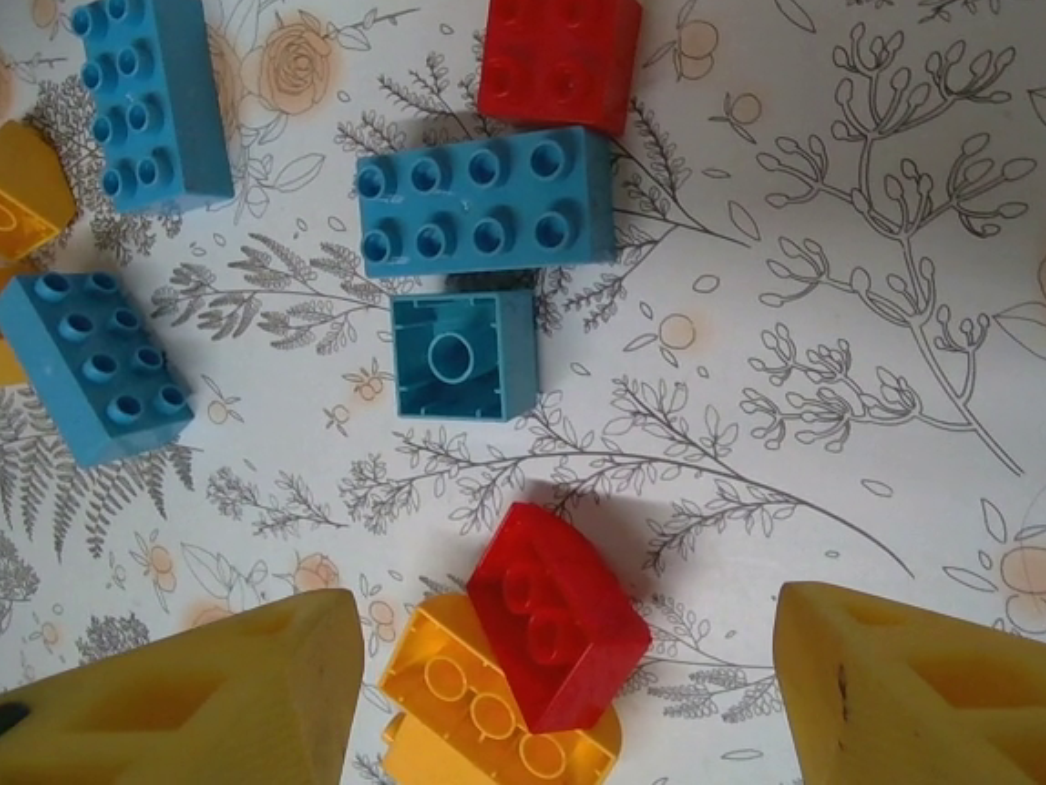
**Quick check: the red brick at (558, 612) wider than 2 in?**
no

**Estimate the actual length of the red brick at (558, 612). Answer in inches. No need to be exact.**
Maybe 2 in.

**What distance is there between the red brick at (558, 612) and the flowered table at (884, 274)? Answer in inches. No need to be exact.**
~4 in

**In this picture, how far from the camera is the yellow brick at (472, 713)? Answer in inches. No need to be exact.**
Estimated at 7 in.

